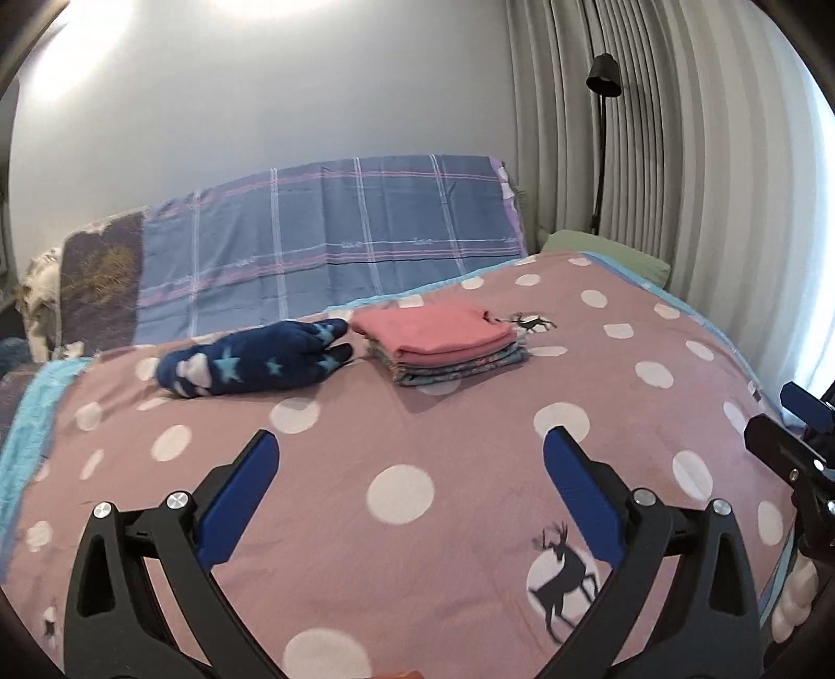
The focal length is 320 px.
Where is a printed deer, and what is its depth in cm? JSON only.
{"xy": [572, 578], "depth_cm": 19.2}
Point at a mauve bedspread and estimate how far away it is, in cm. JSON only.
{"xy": [386, 550], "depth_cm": 23.6}
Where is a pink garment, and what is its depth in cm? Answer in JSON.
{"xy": [444, 333], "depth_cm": 47.4}
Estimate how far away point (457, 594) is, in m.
0.195
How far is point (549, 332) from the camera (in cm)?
60.5
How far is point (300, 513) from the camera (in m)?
0.269
